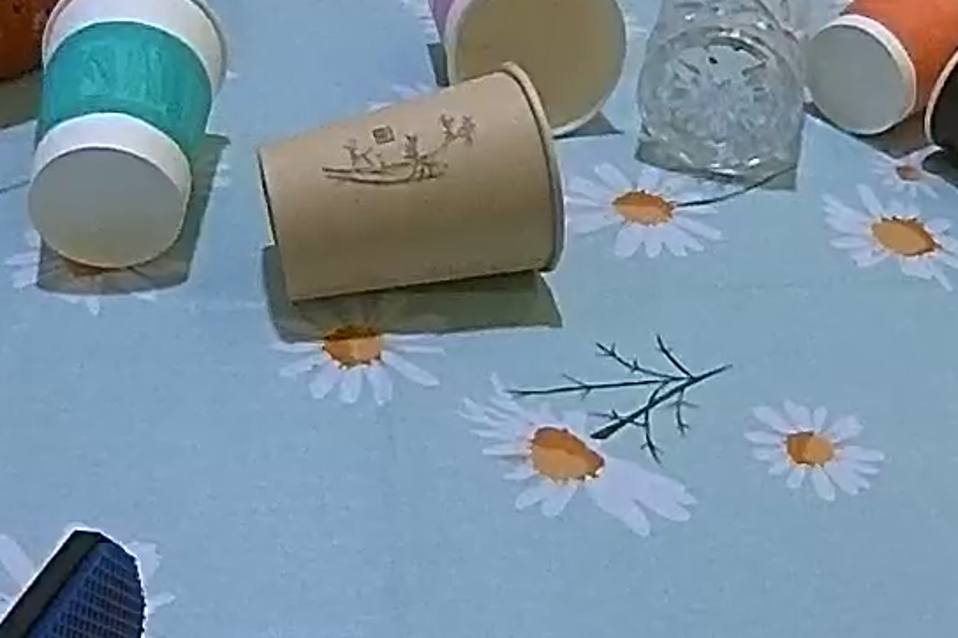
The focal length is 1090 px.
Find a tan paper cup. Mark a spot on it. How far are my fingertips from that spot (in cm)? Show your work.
Where the fingertips would meet: pixel (580, 523), depth: about 13.1 cm
Tan paper cup: pixel (435, 185), depth: about 32.9 cm
Ahead = object depth - fingertip depth = 32.9 - 13.1 = 19.8 cm
Right of the fingertips: about -4.5 cm
Down from the fingertips: about -5.1 cm
Total distance = sqrt(ahead^2 + right^2 + down^2) = sqrt(19.8^2 + (-4.5)^2 + (-5.1)^2) = 20.9 cm
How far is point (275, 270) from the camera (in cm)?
36.4
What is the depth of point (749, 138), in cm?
44.2
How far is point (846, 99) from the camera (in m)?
0.49
